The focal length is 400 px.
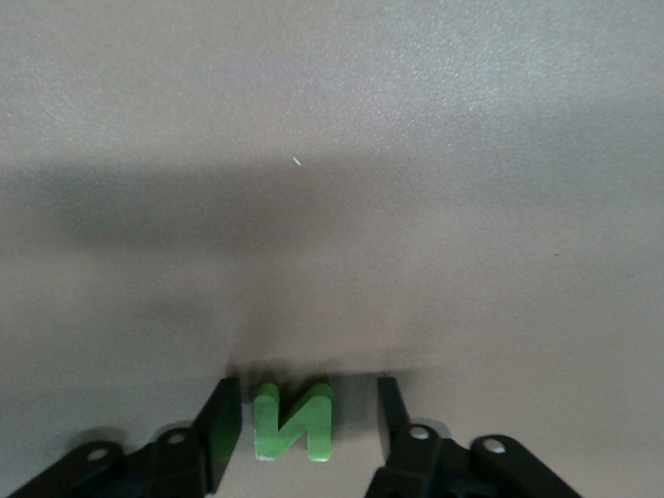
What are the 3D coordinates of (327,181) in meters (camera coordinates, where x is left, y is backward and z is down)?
(0.002, -0.135, -0.023)

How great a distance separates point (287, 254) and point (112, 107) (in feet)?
0.240

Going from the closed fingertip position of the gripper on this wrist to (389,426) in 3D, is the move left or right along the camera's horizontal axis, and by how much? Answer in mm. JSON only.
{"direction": "right", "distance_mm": 28}

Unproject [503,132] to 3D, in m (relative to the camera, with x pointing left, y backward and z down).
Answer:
(-0.056, -0.132, -0.039)

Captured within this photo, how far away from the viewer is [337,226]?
0.139 m

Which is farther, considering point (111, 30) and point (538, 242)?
point (538, 242)

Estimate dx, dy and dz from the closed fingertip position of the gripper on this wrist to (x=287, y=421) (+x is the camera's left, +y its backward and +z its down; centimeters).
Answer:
(0.6, 1.7, 0.3)

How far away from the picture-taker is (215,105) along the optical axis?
0.418 ft

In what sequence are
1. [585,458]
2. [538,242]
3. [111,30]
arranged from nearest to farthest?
[111,30] < [538,242] < [585,458]

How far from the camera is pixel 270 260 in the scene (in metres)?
0.142

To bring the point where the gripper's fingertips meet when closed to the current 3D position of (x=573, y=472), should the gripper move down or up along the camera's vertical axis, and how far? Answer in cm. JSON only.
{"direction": "down", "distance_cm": 3.6}

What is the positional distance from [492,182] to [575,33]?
0.051 metres

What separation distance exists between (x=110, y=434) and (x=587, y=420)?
195 mm

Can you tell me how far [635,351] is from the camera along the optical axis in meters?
0.156

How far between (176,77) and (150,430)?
133mm

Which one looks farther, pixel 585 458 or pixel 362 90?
pixel 585 458

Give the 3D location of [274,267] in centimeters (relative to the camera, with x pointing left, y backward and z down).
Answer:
(2.1, -14.3, 0.6)

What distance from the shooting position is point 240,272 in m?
0.143

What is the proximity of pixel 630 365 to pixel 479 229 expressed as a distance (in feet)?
0.284

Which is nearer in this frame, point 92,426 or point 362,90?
point 362,90

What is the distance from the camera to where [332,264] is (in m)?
0.143

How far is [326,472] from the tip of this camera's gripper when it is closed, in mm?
35

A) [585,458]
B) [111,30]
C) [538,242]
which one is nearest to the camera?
[111,30]

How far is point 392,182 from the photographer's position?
0.445 feet

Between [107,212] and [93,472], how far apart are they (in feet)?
0.261

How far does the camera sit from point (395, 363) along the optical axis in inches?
6.09

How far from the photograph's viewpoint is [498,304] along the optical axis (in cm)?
14.9
